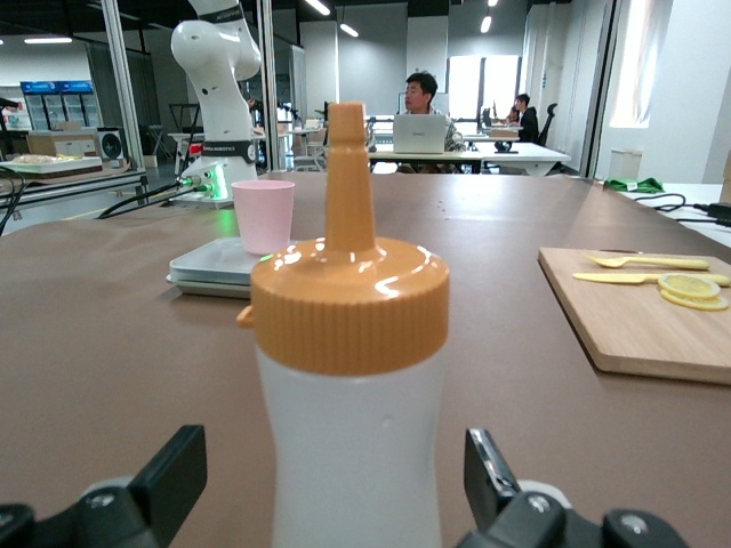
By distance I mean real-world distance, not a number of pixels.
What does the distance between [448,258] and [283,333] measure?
0.598 metres

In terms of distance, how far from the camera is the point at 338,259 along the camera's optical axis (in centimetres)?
9.0

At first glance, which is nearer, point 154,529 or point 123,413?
point 154,529

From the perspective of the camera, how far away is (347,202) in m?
0.092

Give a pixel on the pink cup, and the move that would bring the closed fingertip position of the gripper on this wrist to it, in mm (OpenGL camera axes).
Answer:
(264, 216), offset (-111, 130, -355)

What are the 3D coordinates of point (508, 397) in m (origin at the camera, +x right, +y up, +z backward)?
(0.105, -0.092, -0.331)

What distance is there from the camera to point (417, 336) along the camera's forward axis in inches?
3.35

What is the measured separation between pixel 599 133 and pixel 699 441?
1521mm

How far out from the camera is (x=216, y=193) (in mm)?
1046

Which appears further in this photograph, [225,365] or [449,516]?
[225,365]

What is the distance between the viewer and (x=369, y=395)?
8.5 cm

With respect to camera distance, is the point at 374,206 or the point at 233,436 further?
the point at 374,206

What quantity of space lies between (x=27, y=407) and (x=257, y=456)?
0.611 feet

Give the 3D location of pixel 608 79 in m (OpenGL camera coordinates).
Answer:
(0.818, 0.672, -1.494)

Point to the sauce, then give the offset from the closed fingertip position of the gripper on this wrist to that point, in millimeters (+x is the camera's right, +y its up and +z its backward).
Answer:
(348, 378), offset (7, 40, 80)

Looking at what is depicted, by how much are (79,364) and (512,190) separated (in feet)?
4.029

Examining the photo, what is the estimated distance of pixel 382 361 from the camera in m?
0.083

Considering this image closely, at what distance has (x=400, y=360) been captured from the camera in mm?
84

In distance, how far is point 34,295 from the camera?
0.521 meters
